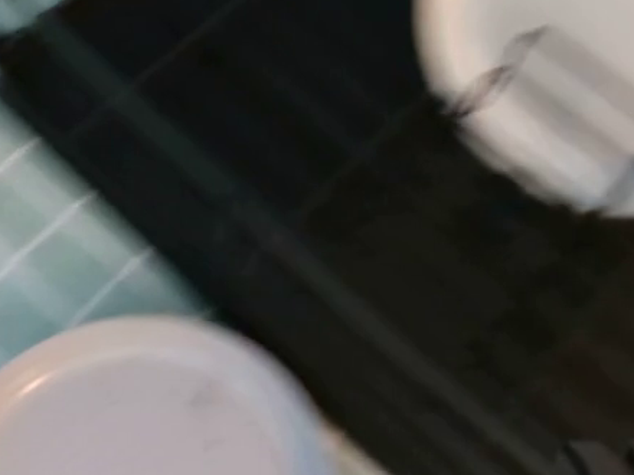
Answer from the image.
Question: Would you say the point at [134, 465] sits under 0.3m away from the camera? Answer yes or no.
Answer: No.

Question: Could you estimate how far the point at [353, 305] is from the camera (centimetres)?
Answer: 49.0cm.

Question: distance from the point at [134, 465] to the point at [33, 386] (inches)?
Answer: 2.5in.

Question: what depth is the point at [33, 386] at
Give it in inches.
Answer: 16.9in.

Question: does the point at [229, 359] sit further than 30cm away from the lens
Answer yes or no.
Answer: Yes.

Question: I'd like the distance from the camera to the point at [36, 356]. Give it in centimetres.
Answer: 42.9cm.

